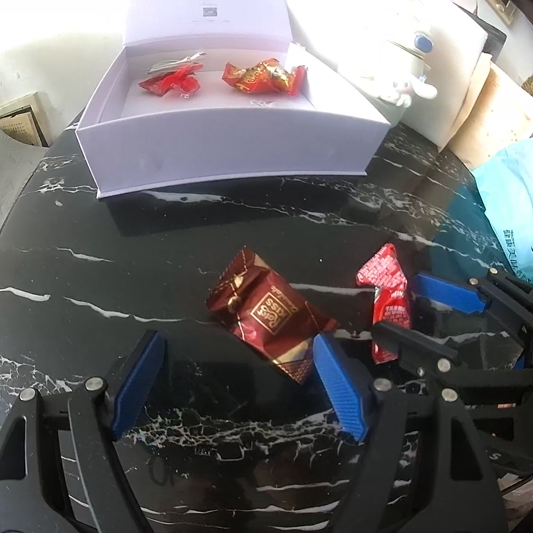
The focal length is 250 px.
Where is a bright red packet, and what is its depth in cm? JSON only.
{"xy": [383, 272], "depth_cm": 13.6}
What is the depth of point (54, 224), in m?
0.146
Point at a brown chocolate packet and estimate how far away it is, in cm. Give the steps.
Pixel: (253, 300)
Edges: (249, 344), (293, 289)
Apparent span = √((293 - 249)² + (344 - 289)²) = 70 px
Real span ≈ 3.6 cm
Depth = focal length · real span / apparent span = 250 · 3.6 / 70 = 12.9 cm
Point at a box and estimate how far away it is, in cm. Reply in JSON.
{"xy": [140, 139], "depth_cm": 12.9}
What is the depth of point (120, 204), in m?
0.158
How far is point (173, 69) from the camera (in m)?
0.206
